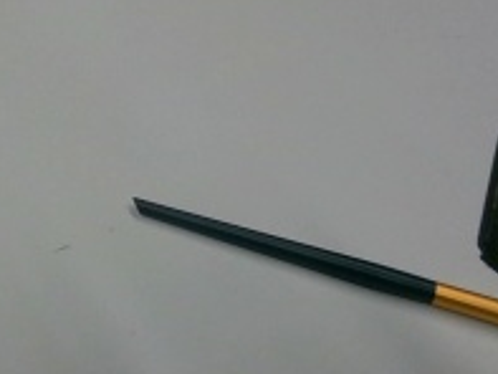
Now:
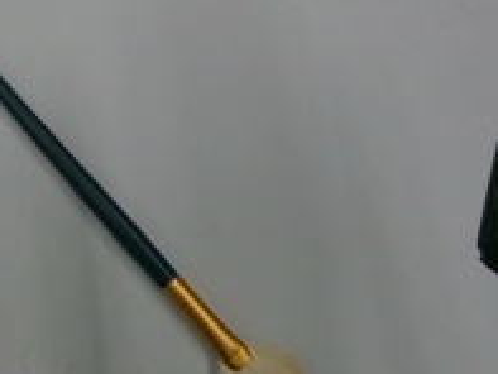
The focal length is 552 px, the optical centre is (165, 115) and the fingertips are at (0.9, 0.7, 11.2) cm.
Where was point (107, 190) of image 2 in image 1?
[326, 248]
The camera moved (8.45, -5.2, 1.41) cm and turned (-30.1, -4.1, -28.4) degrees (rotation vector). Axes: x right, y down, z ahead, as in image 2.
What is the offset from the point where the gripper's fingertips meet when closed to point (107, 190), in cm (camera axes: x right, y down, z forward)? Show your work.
In image 1: (326, 248)
Lens distortion: small
Corrected for the turn = (326, 248) rotated by (30.1, 4.1, 28.4) degrees = (353, 35)
Disparity in x = 353 - 107 = 246 px
Pixels from centre = 353 - 165 = 188 px
Depth = (focal length · move right - pixels from centre · move ahead) / disparity = (552 · 8.45 - 188 · 1.41) / 246 = (4664.4 - 265.08) / 246 = 4399.32 / 246 = 17.9 cm
Right of the camera = (x - centre x) · depth / focal length = (107 - 165) · 17.9 / 552 = -1.9 cm
Down from the camera = (y - centre y) · depth / focal length = (190 - 115) · 17.9 / 552 = 2.4 cm
Offset = (right, down, depth) - fingertips = (-1.9, 2.4, 17.9) - (0.9, 0.7, 11.2) = (-2.8, 1.7, 6.7) cm
Between the fingers? no
